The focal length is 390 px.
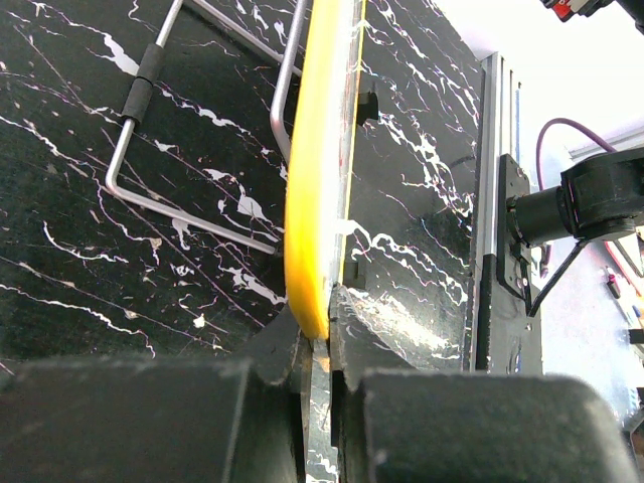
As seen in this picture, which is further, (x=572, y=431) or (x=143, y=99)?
(x=143, y=99)

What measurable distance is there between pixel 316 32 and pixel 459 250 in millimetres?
359

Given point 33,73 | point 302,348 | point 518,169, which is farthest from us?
point 518,169

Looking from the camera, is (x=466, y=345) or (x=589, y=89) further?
(x=589, y=89)

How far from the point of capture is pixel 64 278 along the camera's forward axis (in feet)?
0.590

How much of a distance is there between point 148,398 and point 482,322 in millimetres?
436

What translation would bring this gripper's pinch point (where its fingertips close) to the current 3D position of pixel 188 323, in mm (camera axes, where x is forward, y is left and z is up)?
(63, 71, -23)

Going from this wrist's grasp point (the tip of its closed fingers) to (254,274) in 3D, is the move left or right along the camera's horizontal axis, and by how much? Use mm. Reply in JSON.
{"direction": "left", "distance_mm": 41}

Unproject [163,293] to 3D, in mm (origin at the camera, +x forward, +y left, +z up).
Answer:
(207, 85, -26)

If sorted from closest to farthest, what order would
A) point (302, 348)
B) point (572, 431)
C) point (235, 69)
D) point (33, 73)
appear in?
point (572, 431) → point (302, 348) → point (33, 73) → point (235, 69)

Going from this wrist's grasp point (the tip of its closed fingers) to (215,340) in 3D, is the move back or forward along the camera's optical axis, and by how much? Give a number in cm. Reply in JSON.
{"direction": "forward", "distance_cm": 7.1}

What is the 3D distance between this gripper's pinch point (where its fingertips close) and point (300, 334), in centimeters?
4.7

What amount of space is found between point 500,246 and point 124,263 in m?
0.410

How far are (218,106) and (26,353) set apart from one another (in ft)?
0.576

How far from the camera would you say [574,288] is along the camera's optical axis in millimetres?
608

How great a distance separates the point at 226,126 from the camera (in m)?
0.258

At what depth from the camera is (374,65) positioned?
0.389 metres

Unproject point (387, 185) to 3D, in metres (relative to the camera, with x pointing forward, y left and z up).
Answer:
(0.358, -0.059, 0.054)

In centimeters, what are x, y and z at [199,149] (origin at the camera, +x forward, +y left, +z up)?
(24.1, 7.6, 5.9)

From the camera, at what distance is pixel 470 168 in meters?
0.476

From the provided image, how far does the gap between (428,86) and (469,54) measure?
16.1 cm

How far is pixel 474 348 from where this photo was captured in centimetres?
40.5

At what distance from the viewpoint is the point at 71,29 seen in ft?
0.679

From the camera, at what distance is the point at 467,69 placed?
1.769ft

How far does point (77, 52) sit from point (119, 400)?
23.8cm

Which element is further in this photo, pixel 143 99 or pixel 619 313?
pixel 619 313

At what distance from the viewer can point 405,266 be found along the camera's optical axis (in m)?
0.347
